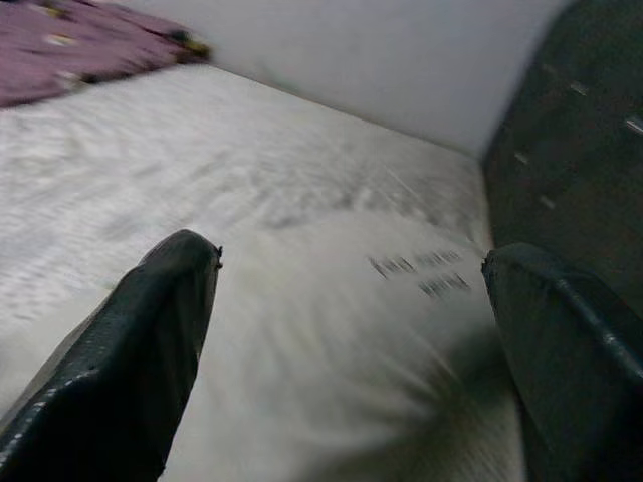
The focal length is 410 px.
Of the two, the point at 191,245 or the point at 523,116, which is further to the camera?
the point at 523,116

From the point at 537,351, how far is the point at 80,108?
1.12 metres

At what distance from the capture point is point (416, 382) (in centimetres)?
38.7

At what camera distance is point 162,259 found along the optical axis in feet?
0.26

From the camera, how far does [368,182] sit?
39.84 inches

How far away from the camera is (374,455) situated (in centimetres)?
32.9

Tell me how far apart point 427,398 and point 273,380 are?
16.2 cm

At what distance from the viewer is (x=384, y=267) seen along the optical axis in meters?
0.46

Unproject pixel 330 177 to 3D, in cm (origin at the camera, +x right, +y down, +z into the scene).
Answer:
(2.2, -14.1, 98.3)

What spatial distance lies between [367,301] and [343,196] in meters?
0.54

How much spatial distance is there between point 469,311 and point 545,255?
42.1cm

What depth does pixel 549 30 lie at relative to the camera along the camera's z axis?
108.6 centimetres

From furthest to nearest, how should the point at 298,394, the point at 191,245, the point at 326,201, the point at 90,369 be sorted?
1. the point at 326,201
2. the point at 298,394
3. the point at 191,245
4. the point at 90,369

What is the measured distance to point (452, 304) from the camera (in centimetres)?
46.8

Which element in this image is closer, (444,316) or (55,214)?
(444,316)

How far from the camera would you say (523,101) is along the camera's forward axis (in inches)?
41.62

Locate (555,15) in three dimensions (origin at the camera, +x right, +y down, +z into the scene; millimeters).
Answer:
(621, -586, 1098)

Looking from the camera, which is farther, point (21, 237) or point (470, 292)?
point (21, 237)

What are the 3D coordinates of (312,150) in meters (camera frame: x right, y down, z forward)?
(-0.021, -0.227, 1.088)

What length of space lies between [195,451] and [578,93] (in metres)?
0.82

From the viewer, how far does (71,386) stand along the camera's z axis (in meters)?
0.05

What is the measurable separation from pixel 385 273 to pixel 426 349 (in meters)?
0.09

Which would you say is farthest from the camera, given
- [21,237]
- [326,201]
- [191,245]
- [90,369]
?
[326,201]
